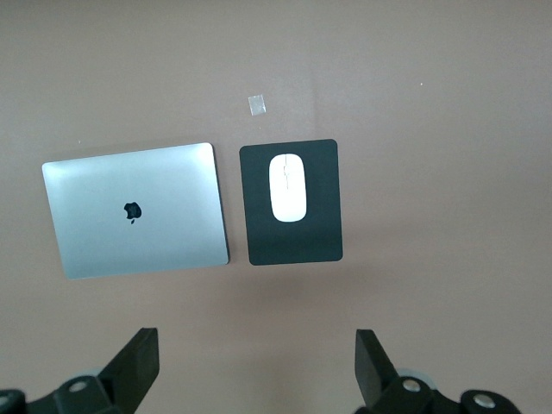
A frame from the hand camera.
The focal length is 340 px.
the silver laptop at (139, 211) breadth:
20.9 centimetres
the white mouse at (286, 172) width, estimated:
6.0 centimetres
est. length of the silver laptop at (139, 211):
30.5 centimetres
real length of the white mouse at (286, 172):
11.5 centimetres
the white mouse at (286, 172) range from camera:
56.1 centimetres
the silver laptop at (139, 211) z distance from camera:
57.5 centimetres
